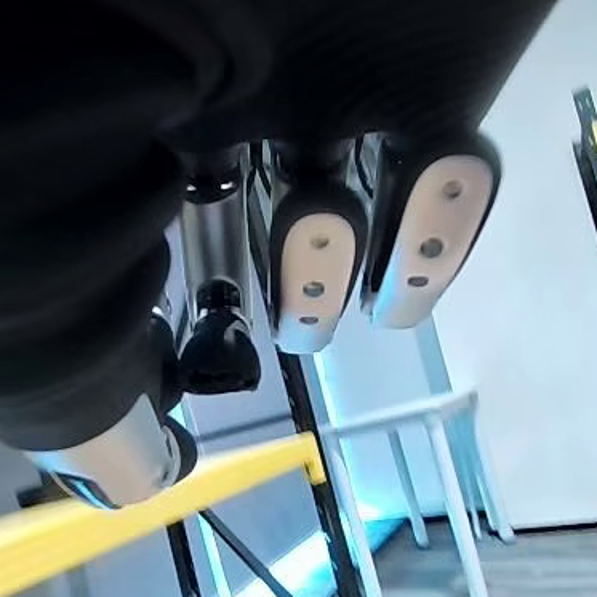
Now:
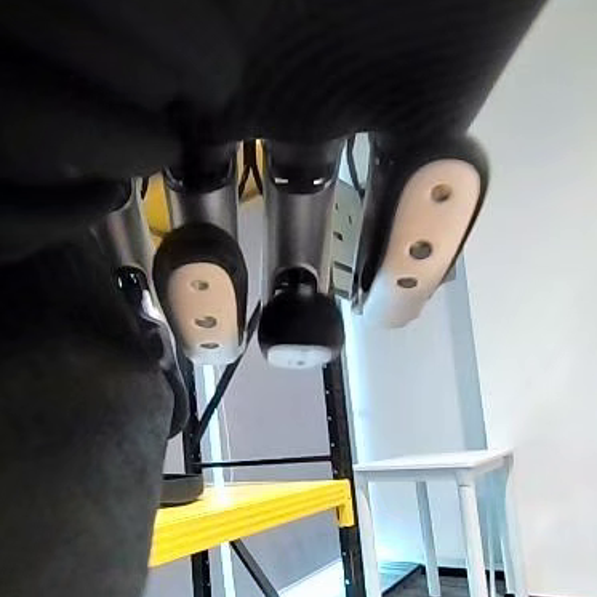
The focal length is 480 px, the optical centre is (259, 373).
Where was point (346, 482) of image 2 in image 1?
[310, 437]
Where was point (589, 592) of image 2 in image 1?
[568, 514]
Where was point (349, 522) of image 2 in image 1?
[321, 478]
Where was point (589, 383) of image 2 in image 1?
[540, 310]
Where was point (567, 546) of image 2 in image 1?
[541, 473]
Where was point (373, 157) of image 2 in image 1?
on the gripper
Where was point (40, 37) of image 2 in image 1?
on the gripper
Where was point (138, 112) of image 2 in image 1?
on the gripper
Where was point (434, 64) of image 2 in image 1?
on the gripper
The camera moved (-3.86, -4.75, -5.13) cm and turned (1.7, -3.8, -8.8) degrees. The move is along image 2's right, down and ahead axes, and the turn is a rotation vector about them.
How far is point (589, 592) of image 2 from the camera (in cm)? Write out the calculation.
Match in image 1: (568, 514)
Lens distortion: small
With the camera's turn undone = (568, 514) rotated by (-1.7, 3.8, 8.8) degrees = (590, 587)
Disparity in y = 587 - 592 = -5 px, too small to triangulate
Estimated depth: about 172.6 cm
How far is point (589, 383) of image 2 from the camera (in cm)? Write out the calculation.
Match in image 1: (540, 310)
Lens distortion: small
With the camera's turn undone = (540, 310) rotated by (-1.7, 3.8, 8.8) degrees = (589, 370)
Disparity in y = 370 - 383 = -13 px
Pixels from centre = 370 - 373 = -3 px
Depth = (focal length * move down - pixels from centre * move ahead) / disparity = (480 * (-4.75) - (-3) * (-5.13)) / (-13) = (-2280 - 15.39) / (-13) = -2295.39 / (-13) = 176.6 cm
